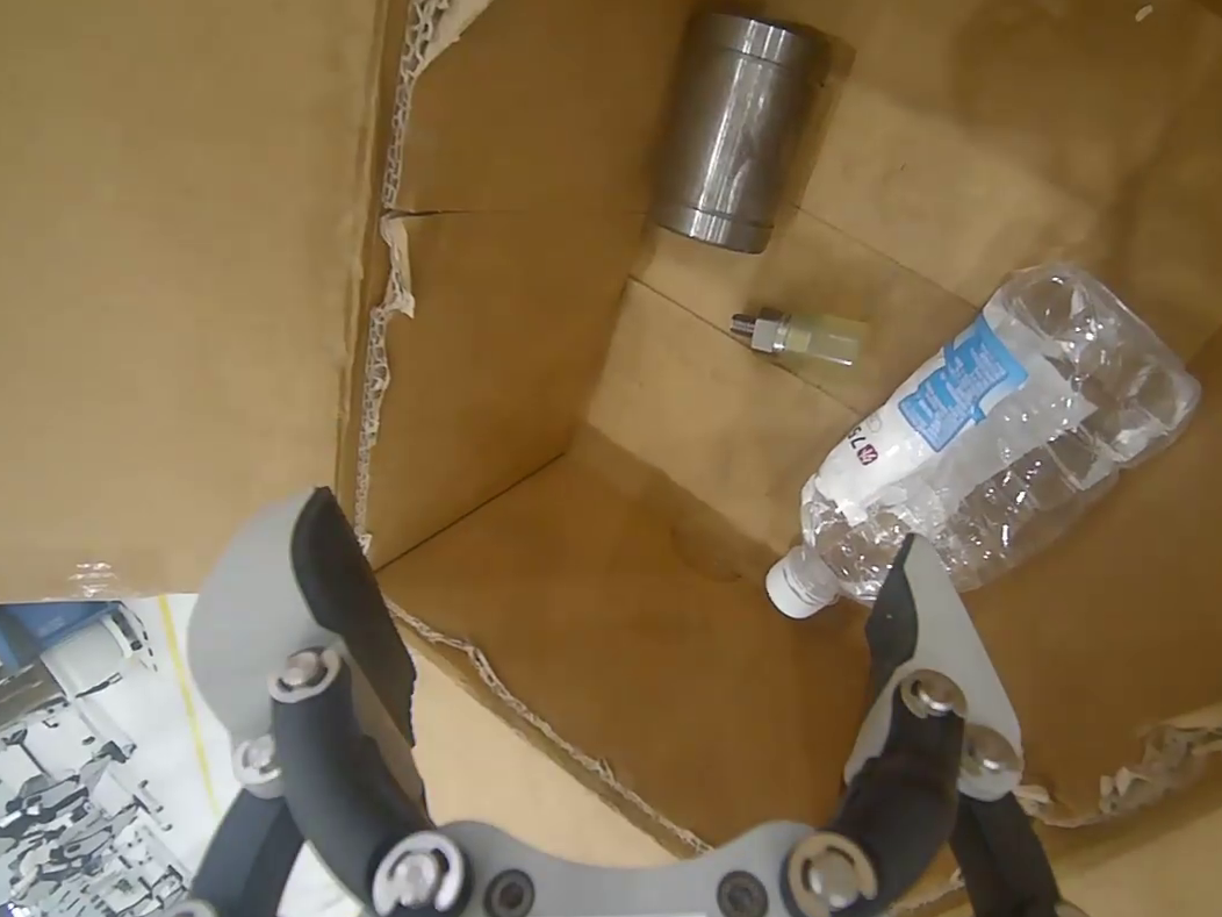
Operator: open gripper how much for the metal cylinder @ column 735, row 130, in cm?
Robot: 4.9 centimeters
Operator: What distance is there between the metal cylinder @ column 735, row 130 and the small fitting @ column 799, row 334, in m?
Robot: 0.084 meters
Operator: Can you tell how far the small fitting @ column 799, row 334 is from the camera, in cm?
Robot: 24.3 centimeters
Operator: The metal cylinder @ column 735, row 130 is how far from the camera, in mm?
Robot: 192 millimeters
